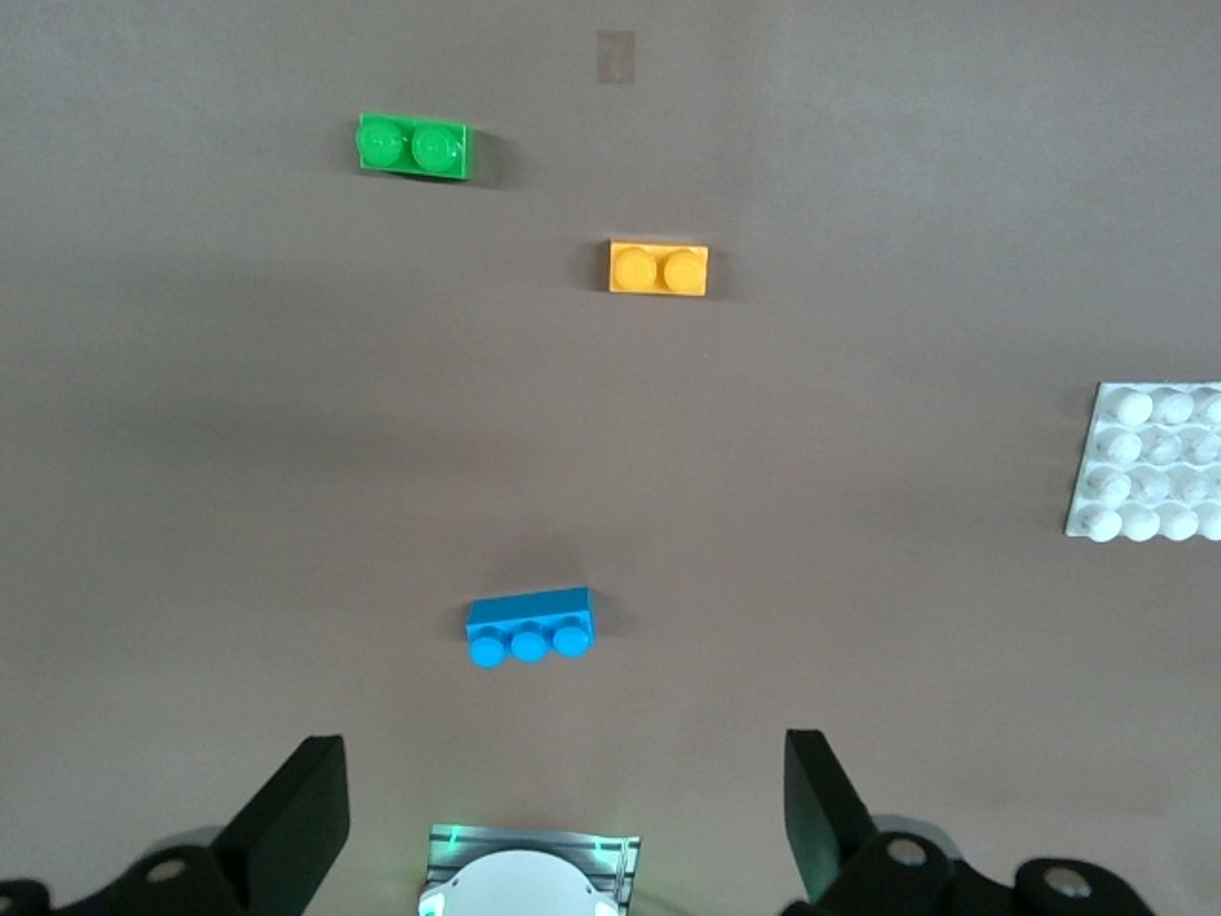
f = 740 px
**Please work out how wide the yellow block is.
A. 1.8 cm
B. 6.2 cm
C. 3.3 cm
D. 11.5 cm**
C.

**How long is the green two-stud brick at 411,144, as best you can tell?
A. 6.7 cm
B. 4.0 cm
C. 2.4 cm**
A.

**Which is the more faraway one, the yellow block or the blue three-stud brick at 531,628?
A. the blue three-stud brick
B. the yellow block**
A.

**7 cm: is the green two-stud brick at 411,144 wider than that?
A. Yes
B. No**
B.

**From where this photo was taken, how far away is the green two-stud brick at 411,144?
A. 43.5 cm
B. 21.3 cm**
A.

